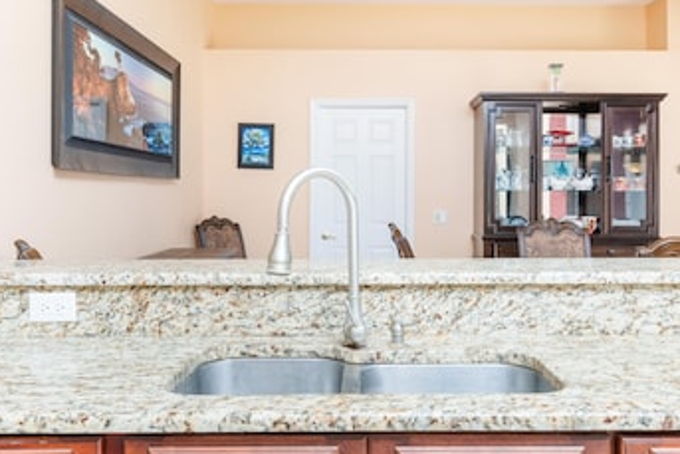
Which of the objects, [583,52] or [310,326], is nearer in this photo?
[310,326]

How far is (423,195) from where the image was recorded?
5.09 metres

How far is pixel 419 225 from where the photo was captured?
509 centimetres

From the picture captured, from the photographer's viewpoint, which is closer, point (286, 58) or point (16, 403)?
point (16, 403)

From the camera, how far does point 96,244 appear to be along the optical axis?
2.96m

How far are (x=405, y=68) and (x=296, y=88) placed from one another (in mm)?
860

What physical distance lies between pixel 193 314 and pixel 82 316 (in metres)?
0.26

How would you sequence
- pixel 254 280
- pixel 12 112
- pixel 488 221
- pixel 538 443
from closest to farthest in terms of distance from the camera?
pixel 538 443, pixel 254 280, pixel 12 112, pixel 488 221

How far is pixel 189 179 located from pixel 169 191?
500 mm

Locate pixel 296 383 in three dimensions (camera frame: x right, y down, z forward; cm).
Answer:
(-10, 36, 152)

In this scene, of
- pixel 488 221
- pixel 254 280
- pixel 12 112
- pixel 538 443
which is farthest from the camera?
pixel 488 221

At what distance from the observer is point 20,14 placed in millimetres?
2260

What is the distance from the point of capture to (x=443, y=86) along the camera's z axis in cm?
499

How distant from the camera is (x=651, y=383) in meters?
1.17

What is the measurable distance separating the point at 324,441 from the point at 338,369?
0.45 meters

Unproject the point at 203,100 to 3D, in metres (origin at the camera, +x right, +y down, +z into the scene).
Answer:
(-1.04, -0.97, 4.99)

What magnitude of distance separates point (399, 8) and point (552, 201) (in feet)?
6.44

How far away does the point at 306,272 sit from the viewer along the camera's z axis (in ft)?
5.27

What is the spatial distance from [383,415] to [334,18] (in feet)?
15.2

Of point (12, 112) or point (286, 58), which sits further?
point (286, 58)

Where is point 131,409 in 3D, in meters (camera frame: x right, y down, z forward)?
(-0.33, 0.29, 1.07)

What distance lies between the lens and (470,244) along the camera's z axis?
5.07 metres

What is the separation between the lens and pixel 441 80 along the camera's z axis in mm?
4992
